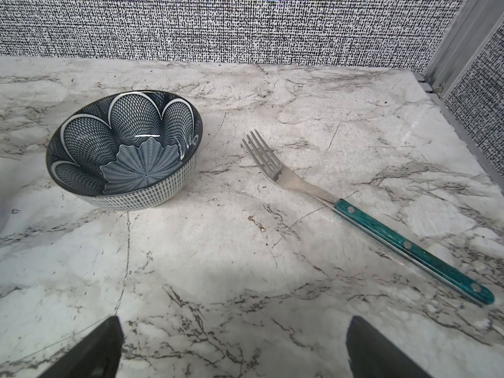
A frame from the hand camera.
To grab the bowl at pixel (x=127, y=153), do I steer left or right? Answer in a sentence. Compared with the jaws, the bowl at pixel (x=127, y=153) is off to the left.
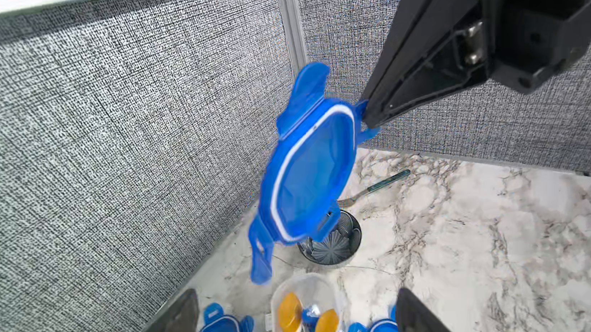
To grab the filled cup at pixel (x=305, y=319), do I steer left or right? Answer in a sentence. Compared with the jaws, the filled cup at pixel (x=305, y=319) is off to the right.
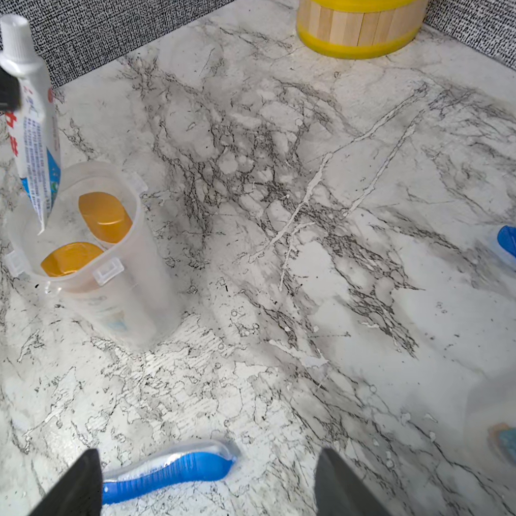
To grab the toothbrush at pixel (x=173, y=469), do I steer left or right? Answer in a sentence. Compared with the jaws, the toothbrush at pixel (x=173, y=469) is off to the left.
